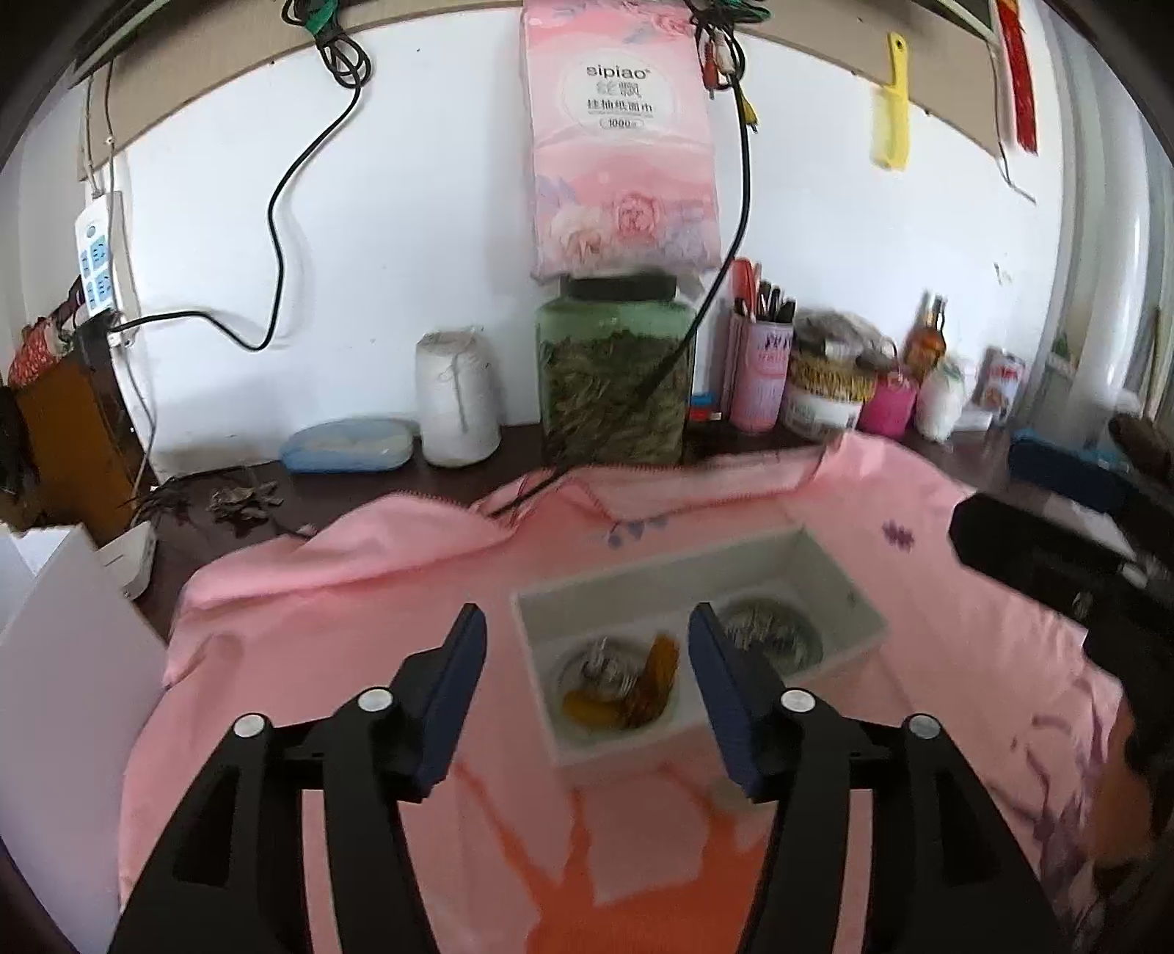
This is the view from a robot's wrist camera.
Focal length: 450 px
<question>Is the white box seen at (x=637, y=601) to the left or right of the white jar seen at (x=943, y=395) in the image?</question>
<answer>left</answer>
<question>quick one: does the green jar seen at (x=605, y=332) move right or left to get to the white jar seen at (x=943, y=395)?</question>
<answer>right</answer>
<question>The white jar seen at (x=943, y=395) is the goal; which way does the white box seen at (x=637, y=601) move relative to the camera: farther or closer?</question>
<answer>farther</answer>
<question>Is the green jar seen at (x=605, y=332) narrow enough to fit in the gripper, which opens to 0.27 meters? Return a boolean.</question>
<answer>true</answer>
